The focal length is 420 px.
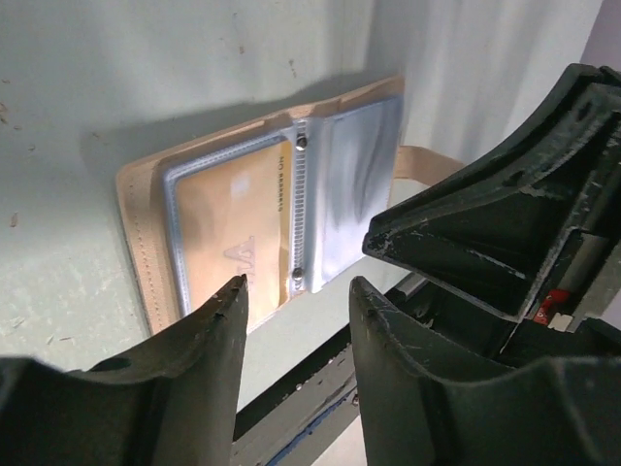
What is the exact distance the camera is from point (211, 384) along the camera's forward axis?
93mm

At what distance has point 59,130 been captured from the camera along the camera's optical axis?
4.28 inches

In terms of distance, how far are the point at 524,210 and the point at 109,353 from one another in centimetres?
17.0

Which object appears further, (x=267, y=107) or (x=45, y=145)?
(x=267, y=107)

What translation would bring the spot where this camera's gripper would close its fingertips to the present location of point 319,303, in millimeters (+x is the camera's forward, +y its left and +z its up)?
(106, -10, -24)

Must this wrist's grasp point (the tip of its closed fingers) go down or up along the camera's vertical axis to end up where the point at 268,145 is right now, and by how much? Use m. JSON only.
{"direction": "up", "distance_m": 0.053}

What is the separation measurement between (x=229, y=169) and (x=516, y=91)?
311mm

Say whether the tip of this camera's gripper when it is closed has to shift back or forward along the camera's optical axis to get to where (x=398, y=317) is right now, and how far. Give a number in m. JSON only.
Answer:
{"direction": "back", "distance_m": 0.045}

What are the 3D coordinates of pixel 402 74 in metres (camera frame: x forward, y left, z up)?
(0.218, -0.048, 0.083)

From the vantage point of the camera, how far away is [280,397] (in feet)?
0.882

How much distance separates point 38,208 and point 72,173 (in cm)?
1.3

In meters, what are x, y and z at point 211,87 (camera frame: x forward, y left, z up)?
(0.138, 0.033, 0.048)

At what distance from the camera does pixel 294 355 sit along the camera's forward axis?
25.9 centimetres

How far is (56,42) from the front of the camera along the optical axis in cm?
10.0

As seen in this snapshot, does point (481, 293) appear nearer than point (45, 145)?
No

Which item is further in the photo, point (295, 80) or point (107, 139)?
point (295, 80)

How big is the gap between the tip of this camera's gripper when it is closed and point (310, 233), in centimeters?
5.9

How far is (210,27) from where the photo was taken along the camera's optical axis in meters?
0.129

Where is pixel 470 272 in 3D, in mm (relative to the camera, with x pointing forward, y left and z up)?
(194, -74, -18)

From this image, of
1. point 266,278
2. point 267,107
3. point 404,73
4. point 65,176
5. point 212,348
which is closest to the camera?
point 212,348

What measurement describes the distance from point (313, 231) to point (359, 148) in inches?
1.95

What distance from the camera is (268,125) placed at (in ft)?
0.537

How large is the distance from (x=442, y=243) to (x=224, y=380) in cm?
12.4

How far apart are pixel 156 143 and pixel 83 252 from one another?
0.135 feet

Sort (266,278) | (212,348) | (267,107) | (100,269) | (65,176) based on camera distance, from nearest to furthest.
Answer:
(212,348), (65,176), (100,269), (267,107), (266,278)

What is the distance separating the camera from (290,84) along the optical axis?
16.4cm

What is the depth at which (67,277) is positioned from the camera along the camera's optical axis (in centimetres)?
12.7
